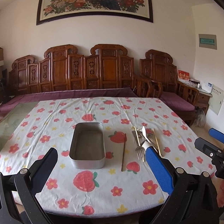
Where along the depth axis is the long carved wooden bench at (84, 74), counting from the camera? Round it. Looks like 5 feet.
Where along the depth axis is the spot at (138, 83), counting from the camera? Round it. Looks like 4 feet.
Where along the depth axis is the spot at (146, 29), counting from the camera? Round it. Looks like 4 feet.
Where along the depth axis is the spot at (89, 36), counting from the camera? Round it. Looks like 4 feet.
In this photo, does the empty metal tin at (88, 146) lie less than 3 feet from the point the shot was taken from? Yes.
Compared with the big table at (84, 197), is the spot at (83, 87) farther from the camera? Yes.
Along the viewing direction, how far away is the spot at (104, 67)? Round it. 5 feet from the camera.
